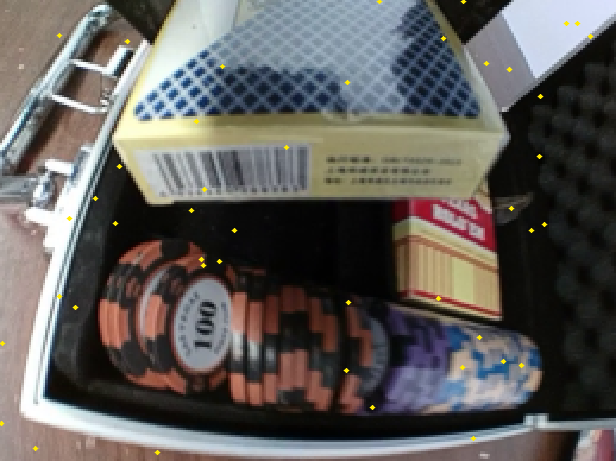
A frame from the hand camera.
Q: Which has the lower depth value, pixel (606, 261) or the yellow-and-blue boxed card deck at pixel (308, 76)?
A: the yellow-and-blue boxed card deck at pixel (308, 76)
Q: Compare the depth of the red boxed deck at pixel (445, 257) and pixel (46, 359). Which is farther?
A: the red boxed deck at pixel (445, 257)
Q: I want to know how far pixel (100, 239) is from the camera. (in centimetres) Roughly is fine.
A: 8 centimetres
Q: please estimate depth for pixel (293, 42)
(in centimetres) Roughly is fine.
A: 6 centimetres
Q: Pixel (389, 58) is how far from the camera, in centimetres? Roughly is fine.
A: 6 centimetres
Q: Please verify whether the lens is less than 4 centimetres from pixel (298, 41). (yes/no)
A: no
